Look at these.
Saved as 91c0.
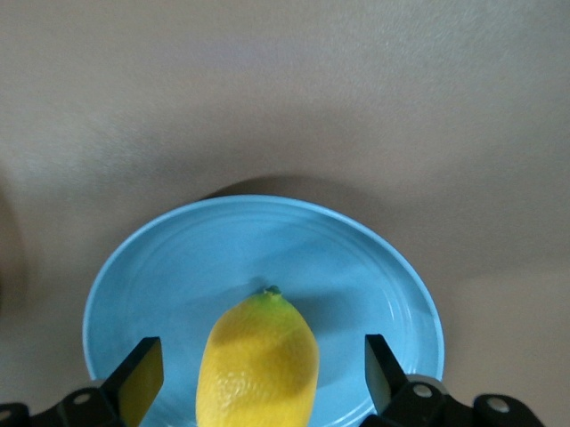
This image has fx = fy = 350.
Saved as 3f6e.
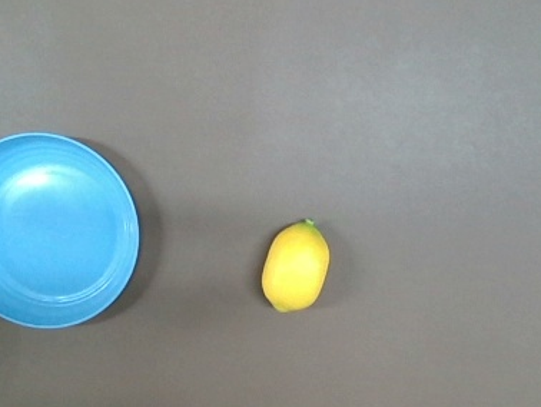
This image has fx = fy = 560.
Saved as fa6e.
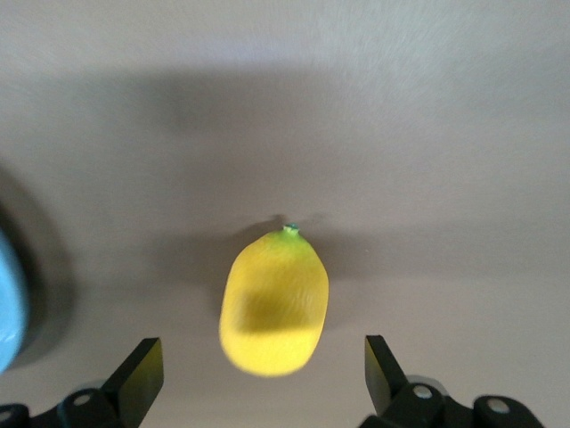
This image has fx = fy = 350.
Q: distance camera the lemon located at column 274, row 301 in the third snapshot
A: 181 mm.
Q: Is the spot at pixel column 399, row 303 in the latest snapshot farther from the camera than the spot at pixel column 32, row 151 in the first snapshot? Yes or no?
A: Yes.
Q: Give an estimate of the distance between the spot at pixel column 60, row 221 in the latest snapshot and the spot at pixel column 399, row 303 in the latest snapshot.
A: 238 mm.
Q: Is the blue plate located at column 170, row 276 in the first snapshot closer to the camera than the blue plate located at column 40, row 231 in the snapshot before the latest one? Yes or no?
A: Yes.
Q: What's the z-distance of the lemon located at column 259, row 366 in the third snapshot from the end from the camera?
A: 157 mm.
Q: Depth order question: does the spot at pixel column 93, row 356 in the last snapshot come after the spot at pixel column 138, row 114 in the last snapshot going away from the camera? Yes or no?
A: Yes.
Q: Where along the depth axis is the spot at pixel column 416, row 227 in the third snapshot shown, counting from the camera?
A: 222 mm.
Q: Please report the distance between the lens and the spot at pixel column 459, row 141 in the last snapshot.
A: 200 mm.
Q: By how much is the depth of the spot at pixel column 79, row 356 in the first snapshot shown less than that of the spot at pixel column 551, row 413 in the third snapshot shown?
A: 44 mm.
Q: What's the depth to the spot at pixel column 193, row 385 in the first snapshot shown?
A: 225 mm.
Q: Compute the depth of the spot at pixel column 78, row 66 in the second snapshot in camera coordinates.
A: 578 mm.
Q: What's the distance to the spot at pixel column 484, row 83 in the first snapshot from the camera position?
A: 167 mm.
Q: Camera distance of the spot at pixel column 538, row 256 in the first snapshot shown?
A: 192 mm.
